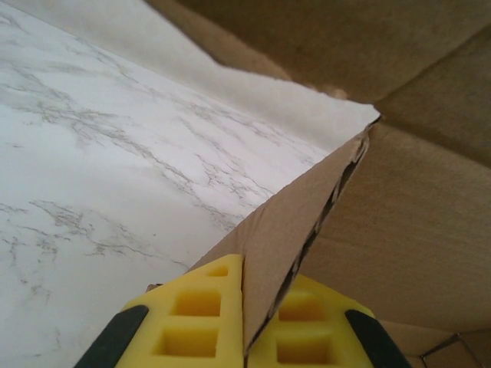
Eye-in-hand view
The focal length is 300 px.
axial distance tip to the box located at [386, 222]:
1.9 centimeters.
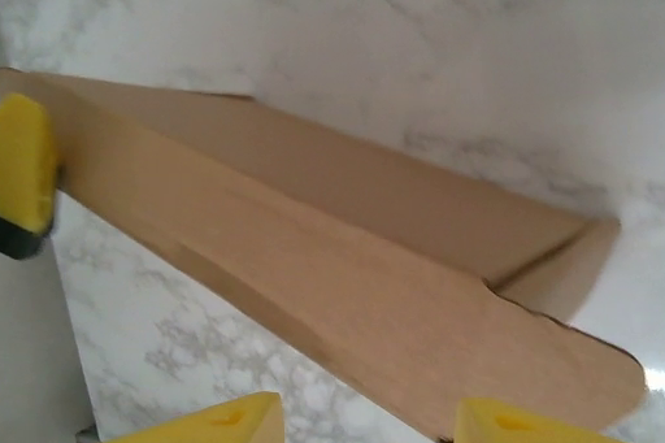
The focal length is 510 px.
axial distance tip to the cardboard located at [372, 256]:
6.7 centimeters.
